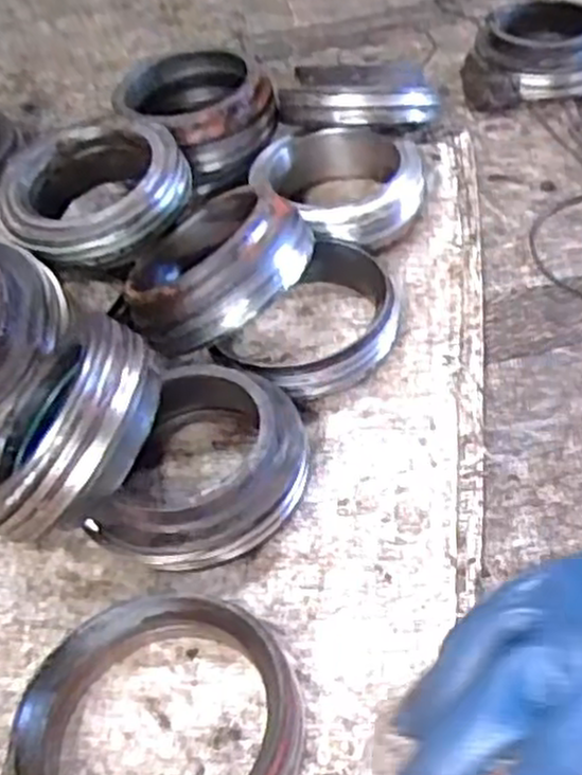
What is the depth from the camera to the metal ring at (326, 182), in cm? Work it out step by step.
Edges: (248, 182), (425, 182)
Physical span across the view ≈ 16.3 cm
Apparent span = 425 − 248 = 177 px
Focal length ≈ 820 px
Depth = focal length × physical span / apparent span = 820 × 16.3 / 177 = 75.5 cm
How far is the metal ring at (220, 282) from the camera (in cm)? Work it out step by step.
Edges: (140, 333), (294, 207)
Physical span across the view ≈ 16.2 cm
Apparent span = √((294 − 140)² + (333 − 207)²) = 199 px
Depth = focal length × physical span / apparent span = 820 × 16.2 / 199 = 66.8 cm
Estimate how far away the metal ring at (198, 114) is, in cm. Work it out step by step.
Edges: (132, 67), (244, 180)
Physical span across the view ≈ 15.8 cm
Apparent span = √((244 − 132)² + (180 − 67)²) = 159 px
Depth = focal length × physical span / apparent span = 820 × 15.8 / 159 = 81.5 cm
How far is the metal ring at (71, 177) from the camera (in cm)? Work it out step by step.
Edges: (0, 192), (192, 192)
Physical span across the view ≈ 16.6 cm
Apparent span = 192 − 0 = 192 px
Depth = focal length × physical span / apparent span = 820 × 16.6 / 192 = 70.9 cm
